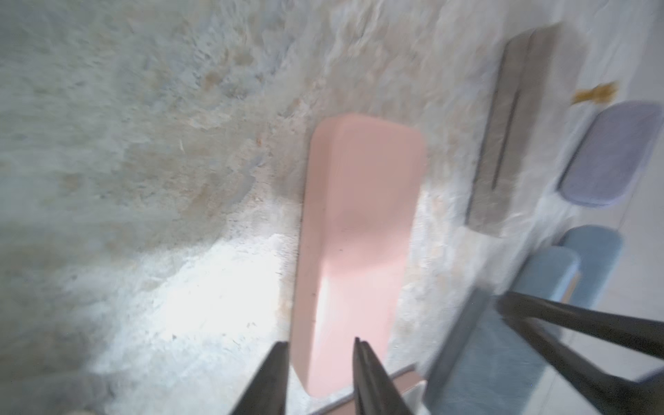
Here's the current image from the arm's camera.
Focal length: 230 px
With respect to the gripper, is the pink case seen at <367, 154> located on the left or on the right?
right
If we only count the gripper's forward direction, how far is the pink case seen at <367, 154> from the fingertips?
approximately 5.6 centimetres
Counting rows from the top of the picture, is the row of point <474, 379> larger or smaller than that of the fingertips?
larger
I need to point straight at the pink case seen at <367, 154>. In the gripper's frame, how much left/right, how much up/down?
2.3 centimetres right, then 6.2 centimetres up
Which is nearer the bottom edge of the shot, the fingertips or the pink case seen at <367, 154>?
the fingertips
